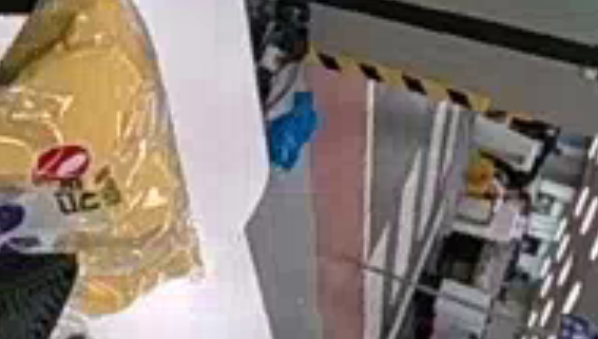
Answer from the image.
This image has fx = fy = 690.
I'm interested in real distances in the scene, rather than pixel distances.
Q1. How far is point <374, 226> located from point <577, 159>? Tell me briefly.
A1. Somewhere around 9.06 m.

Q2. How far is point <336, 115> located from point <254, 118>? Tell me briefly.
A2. Somewhere around 3.00 m.

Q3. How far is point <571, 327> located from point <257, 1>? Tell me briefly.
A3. Somewhere around 3.75 m.

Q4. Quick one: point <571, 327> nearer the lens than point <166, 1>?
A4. no

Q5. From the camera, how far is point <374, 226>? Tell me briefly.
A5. The camera is 5.62 m from point <374, 226>.

